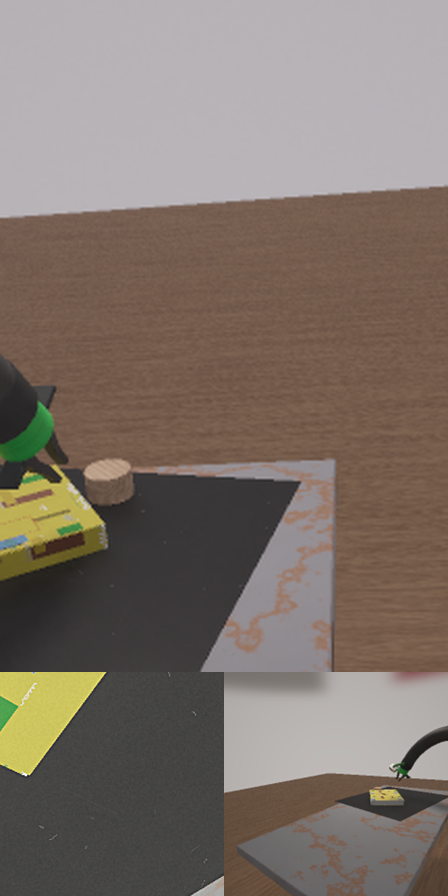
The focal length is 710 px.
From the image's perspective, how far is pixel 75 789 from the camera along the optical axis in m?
0.282

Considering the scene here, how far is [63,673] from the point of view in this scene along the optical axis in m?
0.206

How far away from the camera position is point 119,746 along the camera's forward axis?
28.4 cm

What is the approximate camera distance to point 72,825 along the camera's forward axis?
0.965 ft

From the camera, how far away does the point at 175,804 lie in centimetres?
33.2

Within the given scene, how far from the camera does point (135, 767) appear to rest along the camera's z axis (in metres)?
0.298
